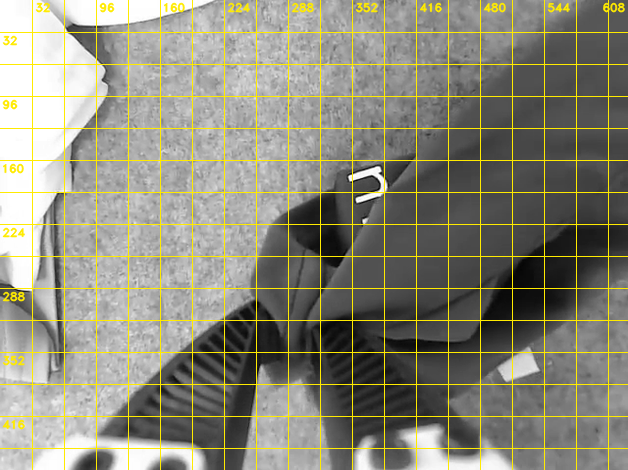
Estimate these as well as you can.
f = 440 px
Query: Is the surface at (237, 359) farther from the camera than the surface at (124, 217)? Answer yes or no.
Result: No.
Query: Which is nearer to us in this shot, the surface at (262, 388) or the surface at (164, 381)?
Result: The surface at (164, 381).
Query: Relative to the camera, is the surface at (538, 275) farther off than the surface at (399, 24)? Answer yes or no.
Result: No.
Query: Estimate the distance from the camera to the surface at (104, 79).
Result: Roughly 20.5 cm.
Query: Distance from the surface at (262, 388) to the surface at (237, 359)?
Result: Roughly 12.4 cm.
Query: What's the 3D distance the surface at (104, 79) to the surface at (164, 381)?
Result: Roughly 16.6 cm.
